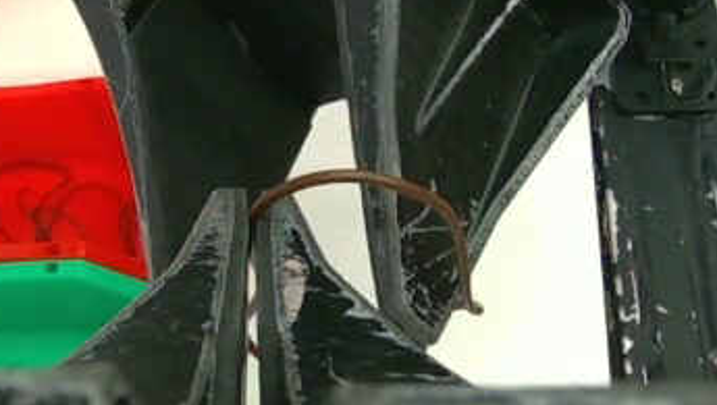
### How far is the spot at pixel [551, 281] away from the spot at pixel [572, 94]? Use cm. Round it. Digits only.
37

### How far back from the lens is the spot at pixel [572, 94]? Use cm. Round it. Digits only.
18

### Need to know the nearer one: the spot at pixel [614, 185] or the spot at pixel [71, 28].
spot at pixel [614, 185]

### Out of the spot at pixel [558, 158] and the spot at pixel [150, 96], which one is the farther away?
spot at pixel [558, 158]

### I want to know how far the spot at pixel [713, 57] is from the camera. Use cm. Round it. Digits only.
58

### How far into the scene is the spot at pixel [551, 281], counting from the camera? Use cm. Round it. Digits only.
54

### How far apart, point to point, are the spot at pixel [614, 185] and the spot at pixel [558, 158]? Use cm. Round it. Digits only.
4

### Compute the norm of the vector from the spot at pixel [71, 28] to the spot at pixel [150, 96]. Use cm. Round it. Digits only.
49

